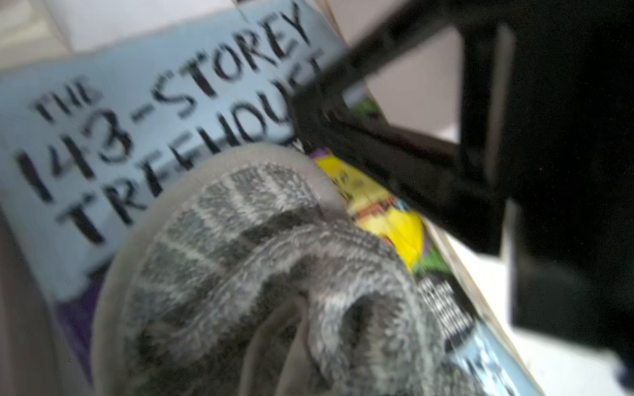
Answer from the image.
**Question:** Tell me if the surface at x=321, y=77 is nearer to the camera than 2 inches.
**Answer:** No.

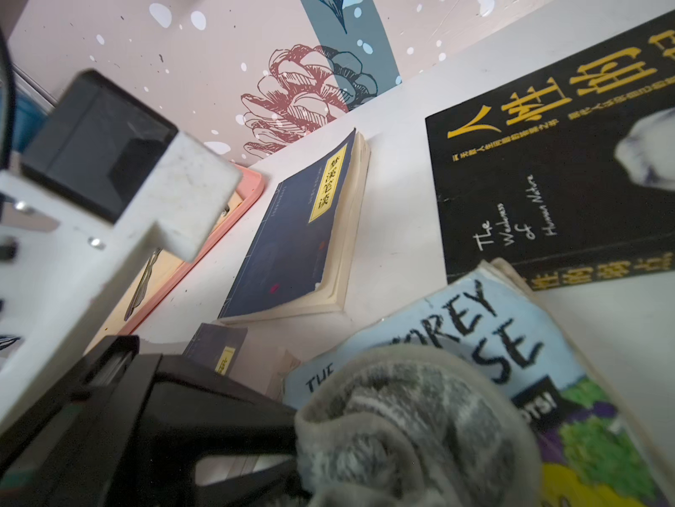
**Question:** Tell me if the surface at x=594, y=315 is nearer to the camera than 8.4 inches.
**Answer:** Yes.

